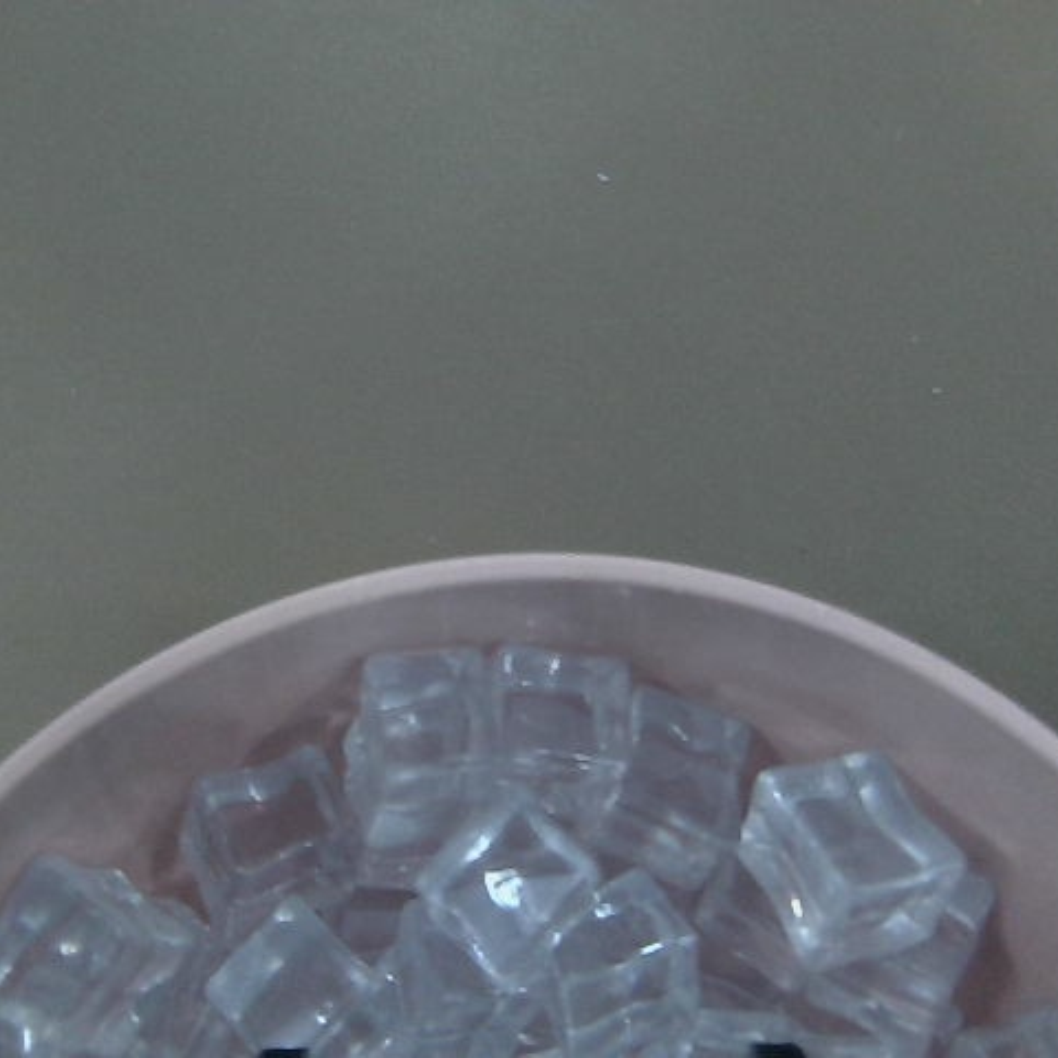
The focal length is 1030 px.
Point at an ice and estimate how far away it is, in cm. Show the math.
Pixel: (856, 869)
Endpoints: (797, 766), (904, 946)
Span in the image = √((904 - 797)² + (946 - 766)²) = 209 px
Physical span ≈ 3.0 cm
Depth = focal length · physical span / span in the image = 1030 · 3.0 / 209 = 14.8 cm
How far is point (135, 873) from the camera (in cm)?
15.7
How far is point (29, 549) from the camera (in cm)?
21.8
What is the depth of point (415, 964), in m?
0.158
